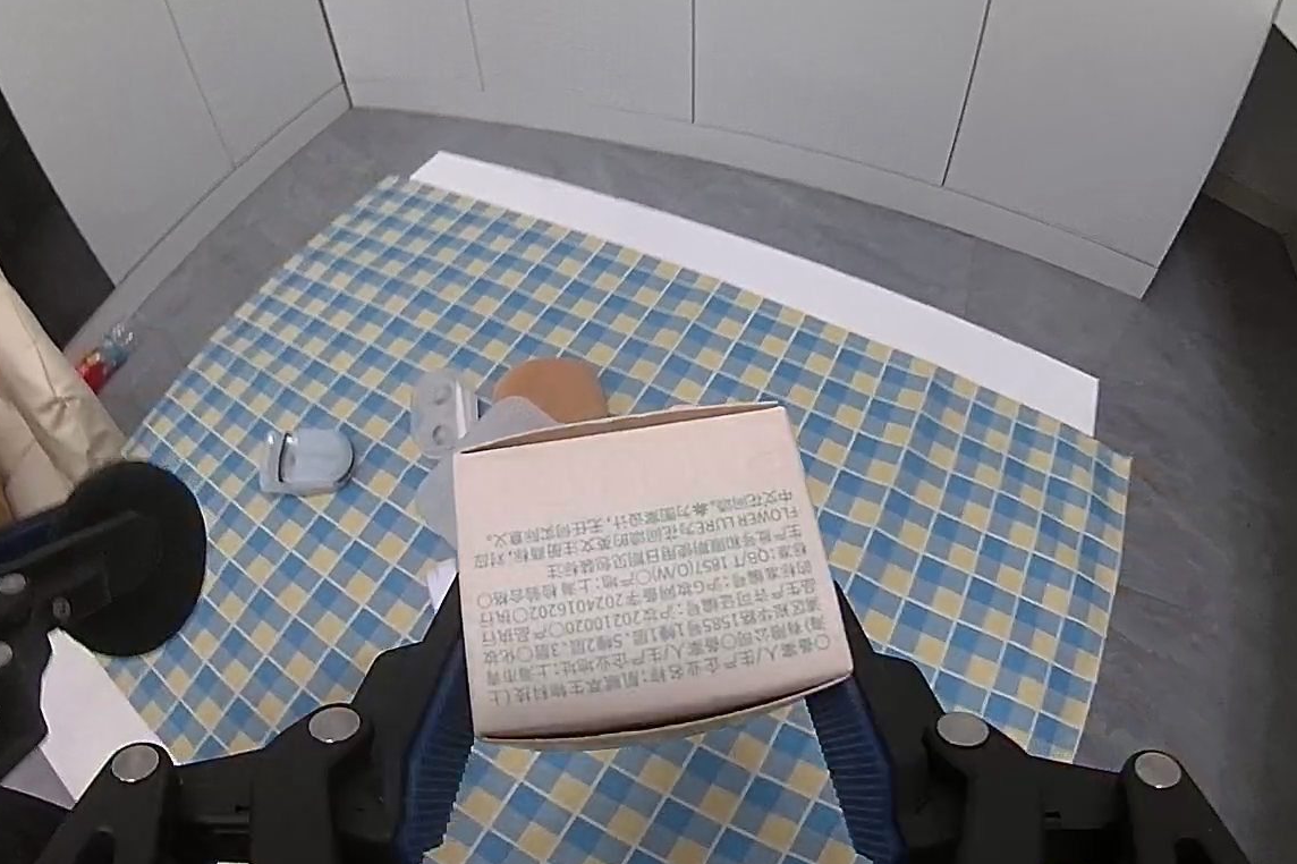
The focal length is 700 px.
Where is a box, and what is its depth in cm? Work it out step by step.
Location: (646, 579)
Opposite edges: (463, 604), (821, 547)
Span in the image = √((821 − 463)² + (604 − 547)²) = 363 px
True span ≈ 5.0 cm
Depth = focal length × true span ÷ span in the image = 700 × 5.0 ÷ 363 = 9.6 cm
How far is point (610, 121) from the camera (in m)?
1.29
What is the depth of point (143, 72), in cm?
95.3
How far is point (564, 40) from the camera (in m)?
1.18
